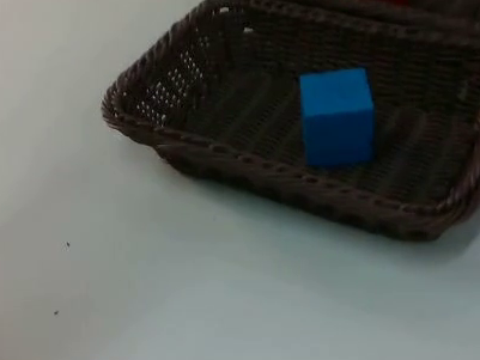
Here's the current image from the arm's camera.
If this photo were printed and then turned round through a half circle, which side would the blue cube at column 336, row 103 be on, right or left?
left
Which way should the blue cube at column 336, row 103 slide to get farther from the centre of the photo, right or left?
right
